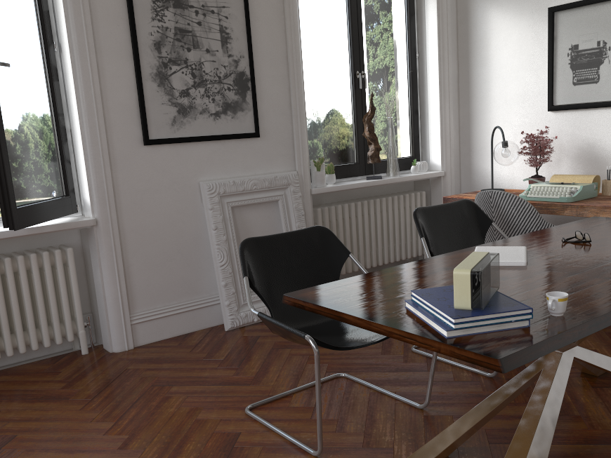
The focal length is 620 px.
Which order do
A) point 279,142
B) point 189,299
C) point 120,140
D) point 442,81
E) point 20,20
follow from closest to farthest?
point 20,20 < point 120,140 < point 189,299 < point 279,142 < point 442,81

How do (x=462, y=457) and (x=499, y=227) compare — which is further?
(x=499, y=227)

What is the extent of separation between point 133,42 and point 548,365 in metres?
3.11

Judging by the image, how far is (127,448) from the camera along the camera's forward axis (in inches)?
111

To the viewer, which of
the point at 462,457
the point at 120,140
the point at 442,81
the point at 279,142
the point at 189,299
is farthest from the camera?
the point at 442,81

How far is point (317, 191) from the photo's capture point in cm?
497

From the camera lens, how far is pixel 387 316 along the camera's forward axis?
2.01m

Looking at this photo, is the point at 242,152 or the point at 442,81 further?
the point at 442,81

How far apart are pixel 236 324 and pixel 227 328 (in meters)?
0.07

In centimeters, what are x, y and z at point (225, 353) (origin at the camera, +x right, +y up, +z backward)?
(-51, -80, -395)

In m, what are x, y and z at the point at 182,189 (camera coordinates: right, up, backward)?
(-0.85, 0.27, -4.33)

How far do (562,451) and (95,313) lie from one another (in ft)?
10.3

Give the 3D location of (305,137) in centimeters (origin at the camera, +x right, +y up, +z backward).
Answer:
(0, 71, -487)

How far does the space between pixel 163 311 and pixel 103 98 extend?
4.79ft

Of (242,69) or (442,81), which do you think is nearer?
(242,69)

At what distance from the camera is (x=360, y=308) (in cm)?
212

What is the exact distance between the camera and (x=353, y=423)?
2886 mm

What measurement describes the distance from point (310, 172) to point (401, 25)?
184cm

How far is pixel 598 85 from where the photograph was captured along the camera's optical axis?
188 inches

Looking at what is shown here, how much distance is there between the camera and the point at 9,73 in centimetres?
354

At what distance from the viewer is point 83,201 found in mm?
4085

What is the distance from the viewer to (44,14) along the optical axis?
3.92 meters

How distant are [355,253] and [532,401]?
3068 millimetres
